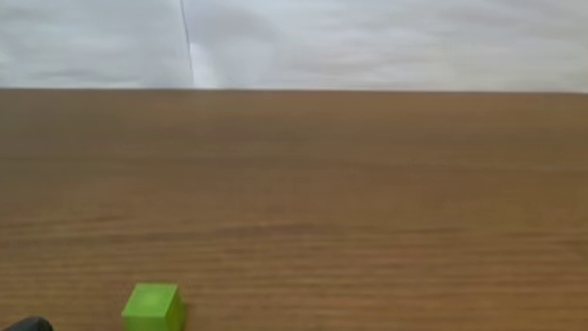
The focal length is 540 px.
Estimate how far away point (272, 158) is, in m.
0.508
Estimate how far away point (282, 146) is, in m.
0.526
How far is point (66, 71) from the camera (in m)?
0.670
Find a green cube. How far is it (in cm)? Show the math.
Pixel: (154, 312)
Edge pixels: (122, 316), (184, 316)
Size in the image = 184 - 122 = 62 px
Actual size ≈ 3.6 cm
Depth = focal length · actual size / size in the image = 540 · 3.6 / 62 = 31.4 cm
